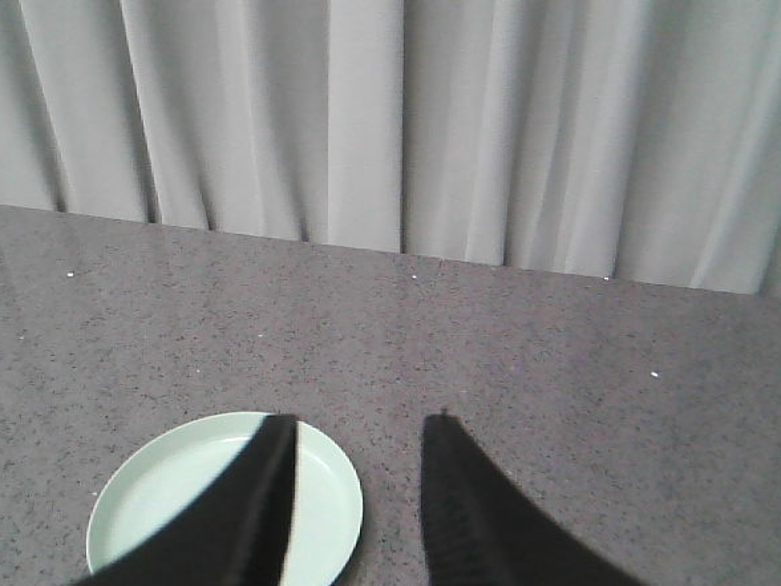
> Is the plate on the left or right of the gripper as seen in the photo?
Left.
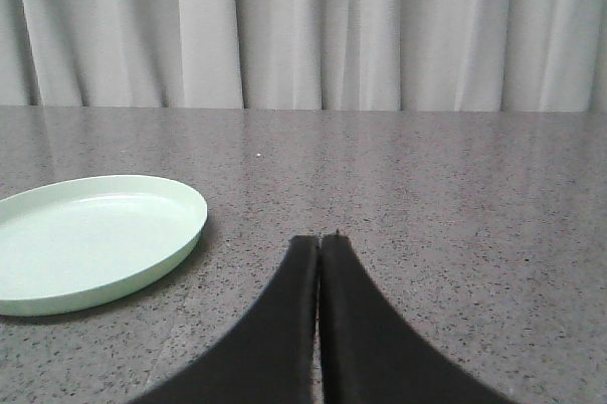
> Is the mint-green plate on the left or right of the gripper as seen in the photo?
Left.
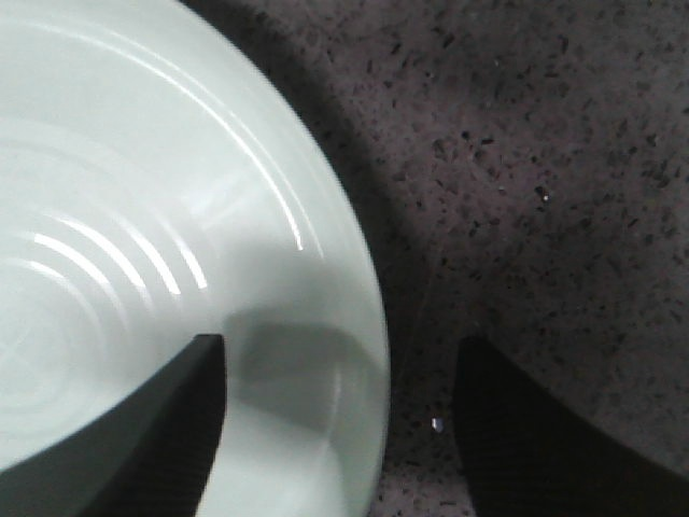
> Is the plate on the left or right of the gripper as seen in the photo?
Left.
